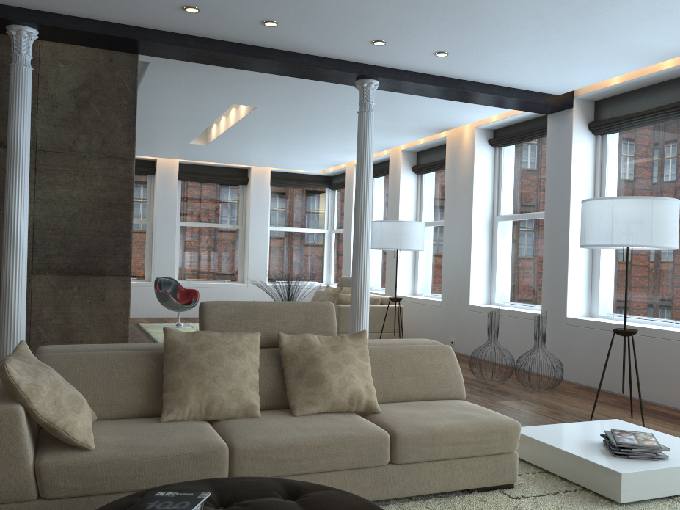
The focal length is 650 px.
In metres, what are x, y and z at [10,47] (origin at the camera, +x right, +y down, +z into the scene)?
(-2.64, -1.66, 5.21)

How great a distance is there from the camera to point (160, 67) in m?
6.27

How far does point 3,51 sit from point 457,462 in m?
4.64

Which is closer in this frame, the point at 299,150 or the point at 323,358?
the point at 323,358

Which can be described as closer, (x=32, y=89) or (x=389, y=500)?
(x=389, y=500)

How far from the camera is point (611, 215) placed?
4796mm

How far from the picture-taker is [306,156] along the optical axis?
37.3ft

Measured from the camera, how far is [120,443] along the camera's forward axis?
2.73m

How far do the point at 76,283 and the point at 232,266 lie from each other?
7731 mm

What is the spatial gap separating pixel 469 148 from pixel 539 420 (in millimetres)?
4509

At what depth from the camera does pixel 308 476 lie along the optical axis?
9.70 feet

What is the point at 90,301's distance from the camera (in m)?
5.45

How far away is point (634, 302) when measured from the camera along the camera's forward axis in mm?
6484

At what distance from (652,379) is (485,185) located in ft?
11.7

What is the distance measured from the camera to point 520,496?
3.31m

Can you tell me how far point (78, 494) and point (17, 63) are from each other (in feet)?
12.1

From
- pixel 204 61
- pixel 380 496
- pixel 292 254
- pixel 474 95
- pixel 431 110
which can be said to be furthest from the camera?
pixel 292 254

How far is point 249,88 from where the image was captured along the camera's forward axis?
274 inches

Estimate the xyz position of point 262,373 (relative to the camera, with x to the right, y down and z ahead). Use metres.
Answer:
(-0.41, 0.63, 3.46)

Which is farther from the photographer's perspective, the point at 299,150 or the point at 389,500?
the point at 299,150

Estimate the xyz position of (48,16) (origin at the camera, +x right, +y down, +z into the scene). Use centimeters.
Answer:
(-220, -180, 493)

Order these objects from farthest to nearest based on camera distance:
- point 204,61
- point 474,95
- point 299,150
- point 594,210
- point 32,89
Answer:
point 299,150, point 474,95, point 204,61, point 32,89, point 594,210

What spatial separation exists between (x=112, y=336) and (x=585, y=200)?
4014 millimetres
